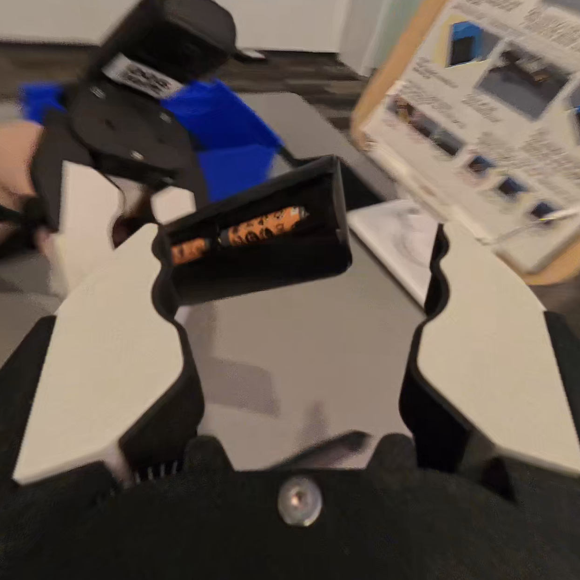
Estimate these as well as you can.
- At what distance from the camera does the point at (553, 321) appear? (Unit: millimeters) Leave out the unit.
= 83
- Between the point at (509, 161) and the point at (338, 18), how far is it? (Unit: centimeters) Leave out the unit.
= 353.0
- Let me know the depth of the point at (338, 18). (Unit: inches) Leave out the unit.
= 119.5
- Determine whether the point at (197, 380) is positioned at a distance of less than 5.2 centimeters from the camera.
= no
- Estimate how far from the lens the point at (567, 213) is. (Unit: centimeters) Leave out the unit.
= 33.9
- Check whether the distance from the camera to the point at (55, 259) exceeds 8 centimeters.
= yes
